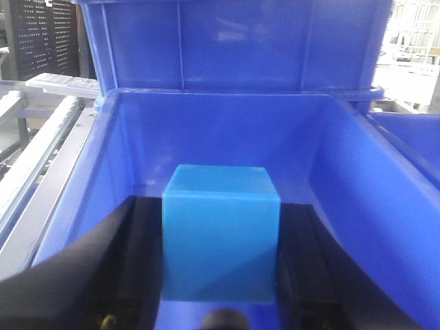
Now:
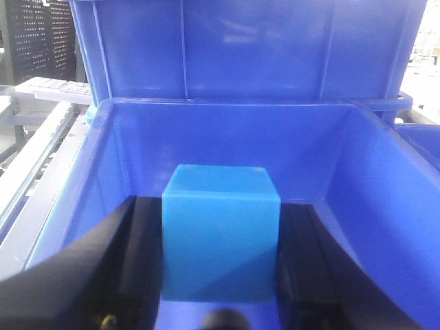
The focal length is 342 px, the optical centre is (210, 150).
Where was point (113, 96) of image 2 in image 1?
[119, 86]
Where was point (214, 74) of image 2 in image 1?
[208, 67]
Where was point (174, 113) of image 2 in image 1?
[172, 101]
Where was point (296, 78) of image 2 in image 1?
[281, 71]
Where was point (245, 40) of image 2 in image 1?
[235, 37]
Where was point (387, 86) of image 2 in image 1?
[362, 79]
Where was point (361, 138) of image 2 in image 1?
[337, 123]
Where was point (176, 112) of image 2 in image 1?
[174, 100]
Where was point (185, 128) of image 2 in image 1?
[182, 115]
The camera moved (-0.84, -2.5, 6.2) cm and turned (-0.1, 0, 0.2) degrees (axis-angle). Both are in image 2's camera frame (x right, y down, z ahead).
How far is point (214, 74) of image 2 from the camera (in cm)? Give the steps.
Same point in image 1: (208, 67)
Lens distortion: small
Without the rotation = (208, 67) rotated by (0.1, 0, -0.2) degrees = (208, 66)
Shift in y = 66 - 74 = -8 px, too small to triangulate
Estimated depth: about 46.7 cm
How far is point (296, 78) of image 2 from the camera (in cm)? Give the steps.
Same point in image 1: (281, 71)
Lens distortion: small
Without the rotation = (281, 71) rotated by (0.1, 0, -0.2) degrees = (281, 70)
Shift in x = 281 - 296 = -15 px
Pixels from centre = 281 - 210 = 71 px
Depth = (focal length * move right - pixels from centre * move ahead) / shift = (342 * (-0.84) - 71 * 6.2) / (-15) = (-287.28 - 440.2) / (-15) = -727.48 / (-15) = 48.5 cm
